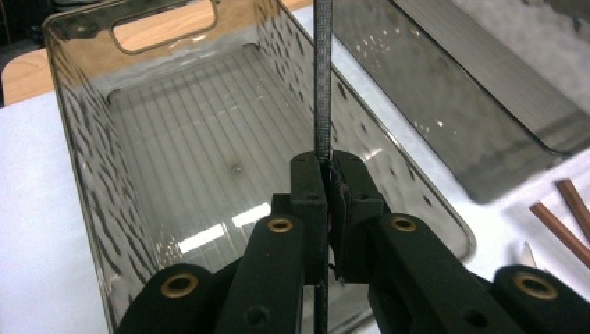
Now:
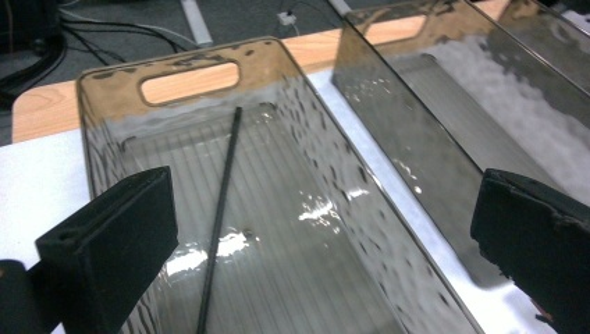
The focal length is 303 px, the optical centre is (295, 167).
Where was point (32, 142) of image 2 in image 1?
[21, 104]
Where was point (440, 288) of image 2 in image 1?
[423, 190]
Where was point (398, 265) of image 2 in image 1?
[385, 178]
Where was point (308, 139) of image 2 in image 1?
[290, 71]
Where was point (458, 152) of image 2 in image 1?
[444, 58]
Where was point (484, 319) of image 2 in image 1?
[482, 232]
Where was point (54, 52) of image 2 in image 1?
hidden
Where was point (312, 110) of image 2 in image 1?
[289, 37]
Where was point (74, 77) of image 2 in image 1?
hidden
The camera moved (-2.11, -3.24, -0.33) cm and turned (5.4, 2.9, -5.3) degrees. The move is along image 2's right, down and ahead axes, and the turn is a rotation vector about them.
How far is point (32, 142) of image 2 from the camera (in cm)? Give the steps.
In image 1: (21, 104)
Lens distortion: small
Corrected for the turn = (21, 104) rotated by (-5.4, -2.9, 5.3) degrees = (4, 105)
Parallax in y = 105 - 142 = -37 px
Pixels from centre = 105 - 167 = -62 px
Depth = (focal length × move down - pixels from centre × move ahead) / parallax = (303 × (-3.24) - (-62) × (-0.33)) / (-37) = (-981.72 - 20.46) / (-37) = -1002.18 / (-37) = 27.1 cm
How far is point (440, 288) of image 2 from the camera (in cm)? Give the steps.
In image 1: (423, 190)
Lens distortion: small
Corrected for the turn = (423, 190) rotated by (-5.4, -2.9, 5.3) degrees = (403, 229)
Parallax in y = 229 - 288 = -59 px
Pixels from centre = 229 - 167 = 62 px
Depth = (focal length × move down - pixels from centre × move ahead) / parallax = (303 × (-3.24) - 62 × (-0.33)) / (-59) = (-981.72 - (-20.46)) / (-59) = -961.26 / (-59) = 16.3 cm
